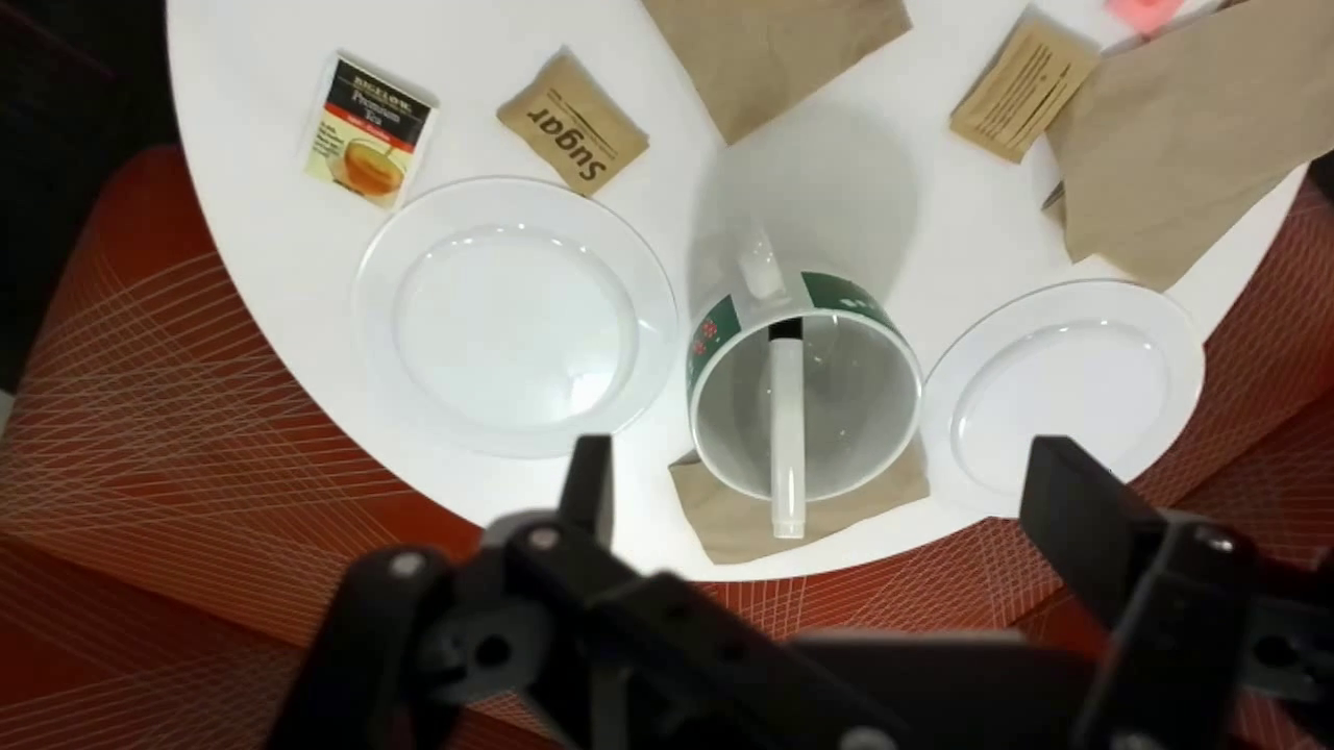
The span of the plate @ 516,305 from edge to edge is 0.181 m.
